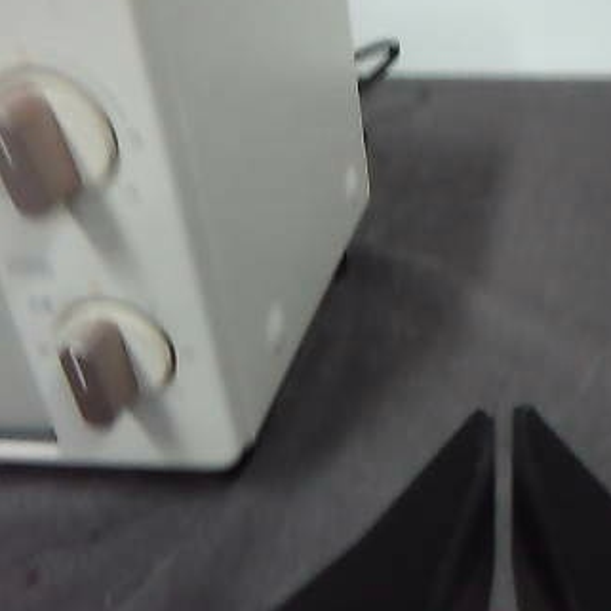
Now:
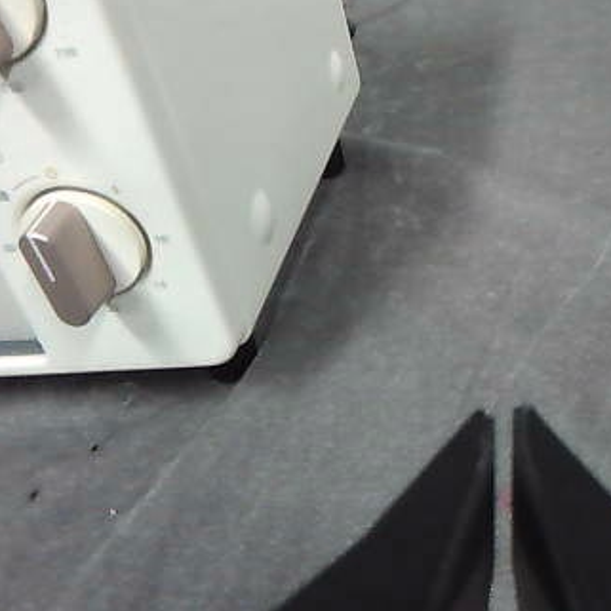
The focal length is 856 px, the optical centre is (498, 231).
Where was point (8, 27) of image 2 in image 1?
[79, 166]
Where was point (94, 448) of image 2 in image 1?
[93, 537]
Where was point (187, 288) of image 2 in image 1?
[204, 397]
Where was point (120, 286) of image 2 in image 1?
[142, 392]
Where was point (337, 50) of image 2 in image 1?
[354, 167]
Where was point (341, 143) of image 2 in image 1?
[347, 251]
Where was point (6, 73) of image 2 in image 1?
[71, 204]
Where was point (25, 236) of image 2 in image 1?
[67, 349]
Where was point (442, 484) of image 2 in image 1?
on the gripper
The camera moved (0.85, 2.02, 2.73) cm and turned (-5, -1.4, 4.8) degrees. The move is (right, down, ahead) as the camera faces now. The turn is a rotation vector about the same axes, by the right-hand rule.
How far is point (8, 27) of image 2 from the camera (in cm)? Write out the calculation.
Match in image 1: (79, 166)
Lens distortion: small
Without the rotation = (79, 166) rotated by (5, 1.4, -4.8) degrees = (94, 126)
Disparity in y = 126 − 27 = 99 px
Pixels from centre = 126 − 231 = -105 px
Depth = (focal length × move down − pixels from centre × move ahead) ÷ disparity = (856 × 2.02 − (-105) × 2.73) ÷ 99 = (1729.12 − (-286.65)) ÷ 99 = 2015.77 ÷ 99 = 20.4 cm
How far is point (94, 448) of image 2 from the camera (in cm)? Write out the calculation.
Match in image 1: (93, 537)
Lens distortion: small
Without the rotation = (93, 537) rotated by (5, 1.4, -4.8) degrees = (152, 483)
Disparity in x = 152 − 94 = 58 px
Pixels from centre = 152 − 498 = -346 px
Depth = (focal length × move right − pixels from centre × move ahead) ÷ disparity = (856 × 0.85 − (-346) × 2.73) ÷ 58 = (727.6 − (-944.58)) ÷ 58 = 1672.18 ÷ 58 = 28.8 cm
